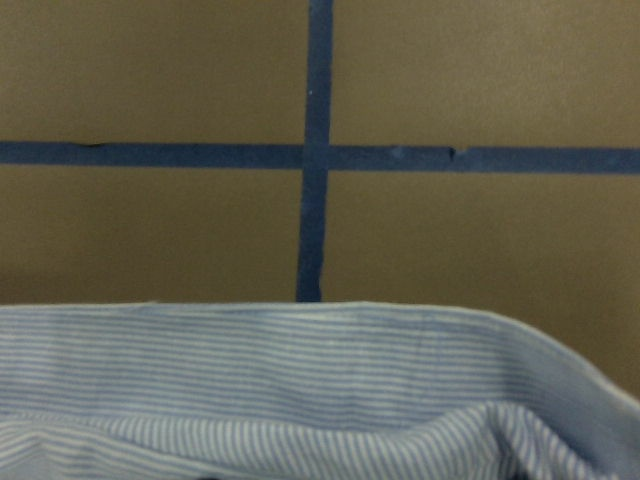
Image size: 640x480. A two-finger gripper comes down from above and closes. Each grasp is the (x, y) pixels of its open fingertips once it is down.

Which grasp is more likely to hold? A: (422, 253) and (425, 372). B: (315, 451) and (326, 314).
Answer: A

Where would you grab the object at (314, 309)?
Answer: [[371, 354], [384, 278]]

